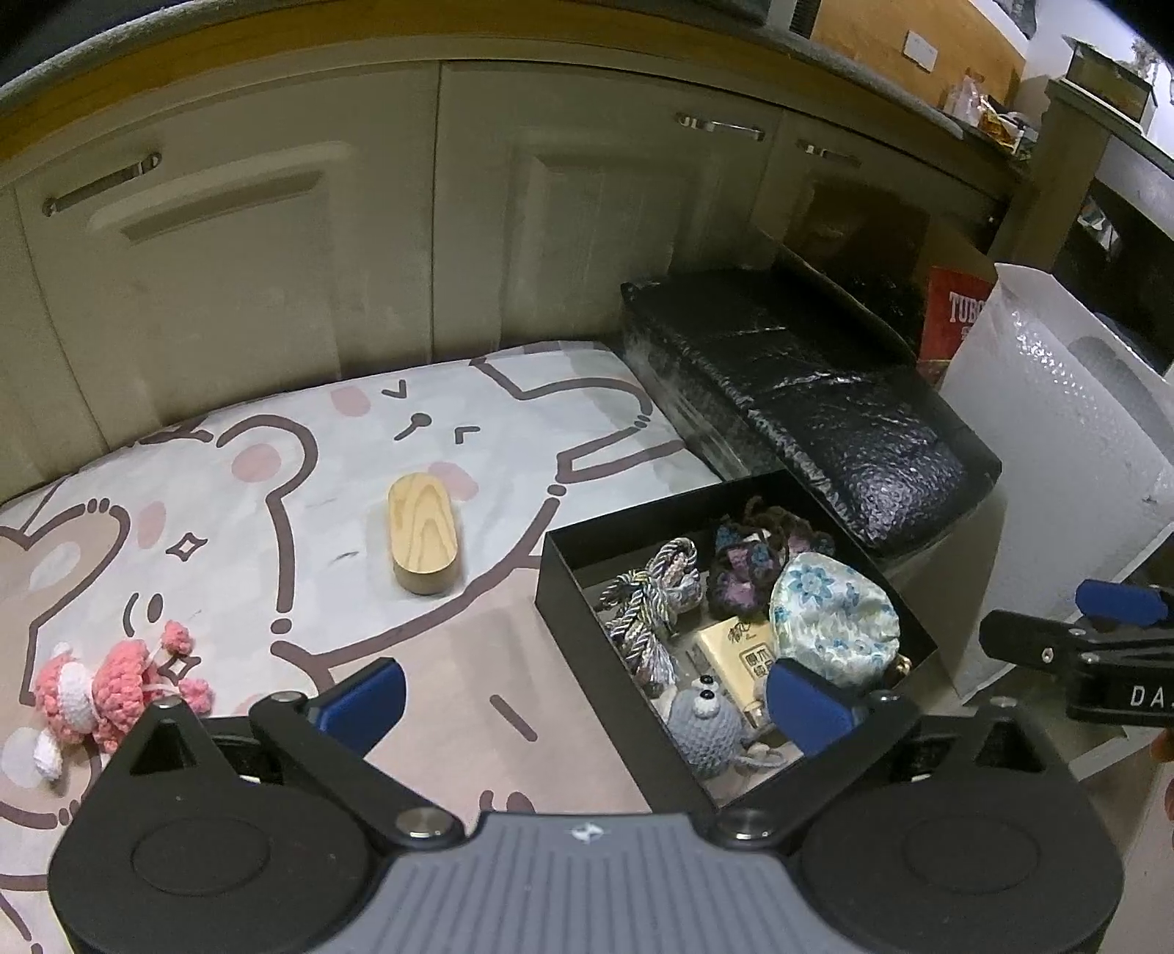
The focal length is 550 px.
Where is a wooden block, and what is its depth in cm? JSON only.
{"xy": [422, 528], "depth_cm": 35.3}
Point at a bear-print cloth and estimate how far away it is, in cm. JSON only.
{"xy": [242, 525], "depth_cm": 35.6}
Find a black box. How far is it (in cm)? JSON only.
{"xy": [585, 555], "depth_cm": 33.8}
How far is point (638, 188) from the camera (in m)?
0.446
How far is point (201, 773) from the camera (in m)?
0.060
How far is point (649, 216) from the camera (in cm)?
47.8
